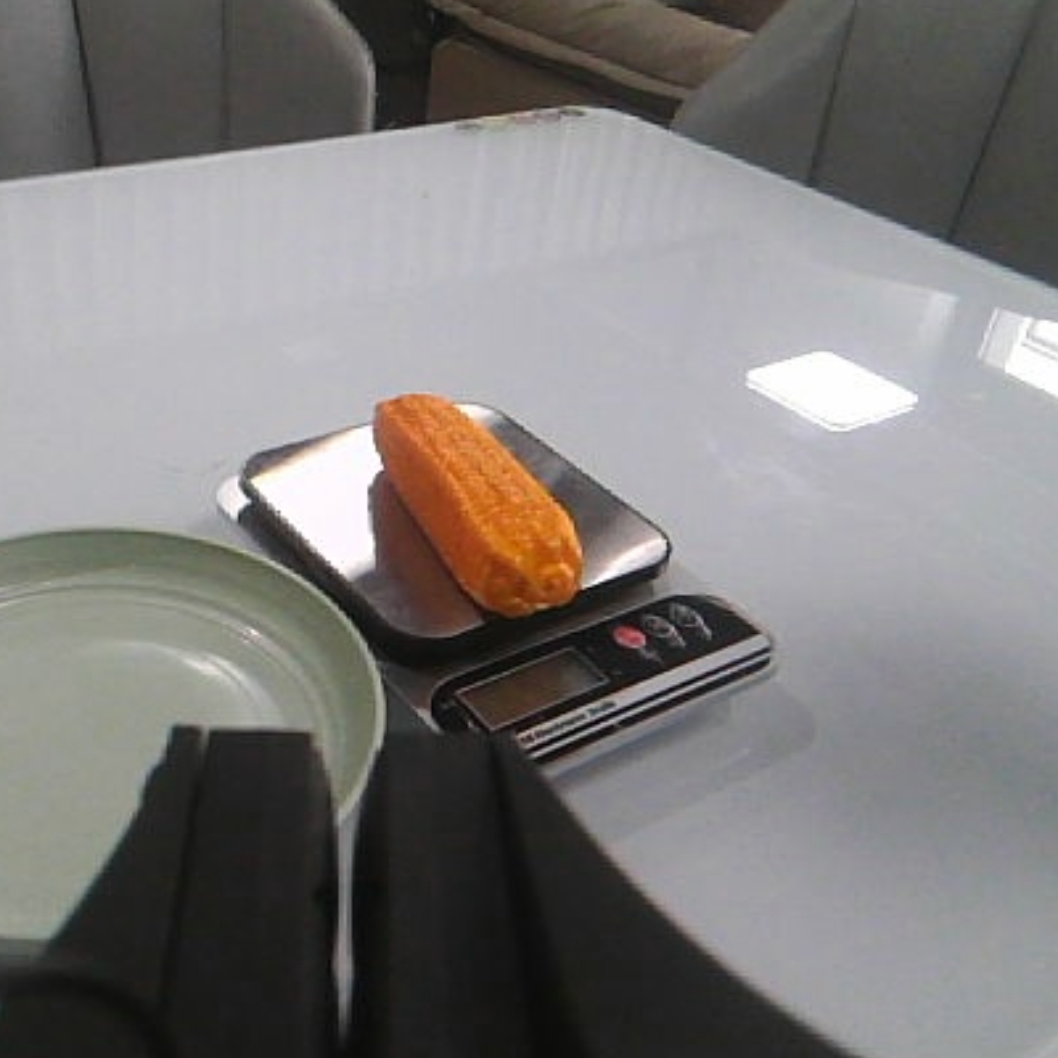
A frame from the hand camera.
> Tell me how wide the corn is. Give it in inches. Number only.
1.8
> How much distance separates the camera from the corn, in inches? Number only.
17.7
